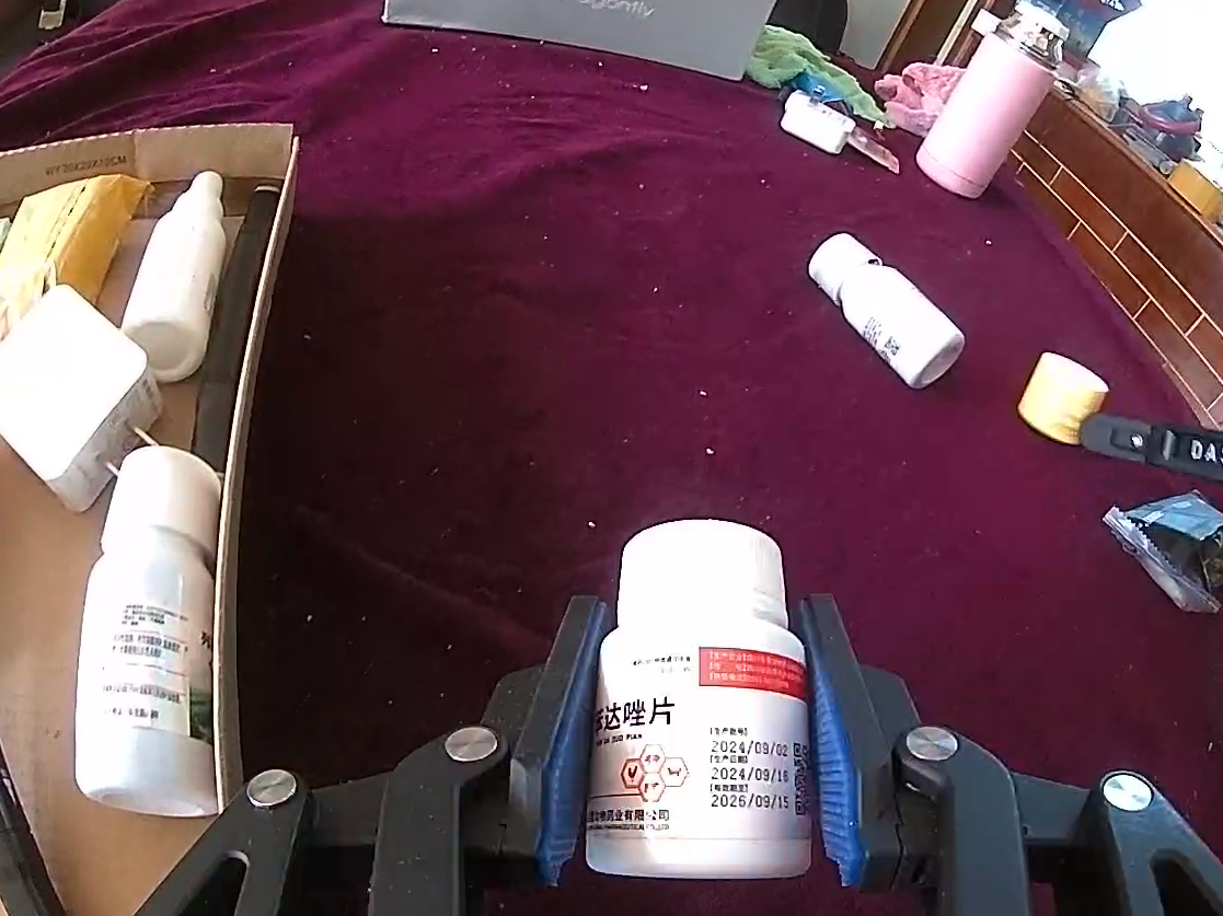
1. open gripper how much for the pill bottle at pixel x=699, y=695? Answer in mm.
About 30 mm.
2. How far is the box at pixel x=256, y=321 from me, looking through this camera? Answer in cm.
About 14.4 cm.
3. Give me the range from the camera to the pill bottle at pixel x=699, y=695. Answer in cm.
Approximately 8.5 cm.
